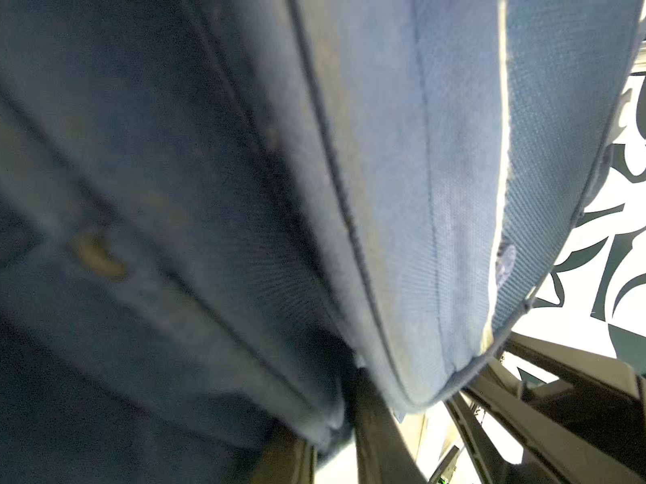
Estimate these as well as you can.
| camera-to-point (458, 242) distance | 6.9 centimetres |
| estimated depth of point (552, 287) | 59.5 centimetres |
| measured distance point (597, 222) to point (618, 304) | 15.6 centimetres |
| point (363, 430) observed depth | 6.7 centimetres |
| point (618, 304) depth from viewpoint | 52.3 centimetres |
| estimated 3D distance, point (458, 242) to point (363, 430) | 5.0 centimetres |
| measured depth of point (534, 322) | 62.0 centimetres |
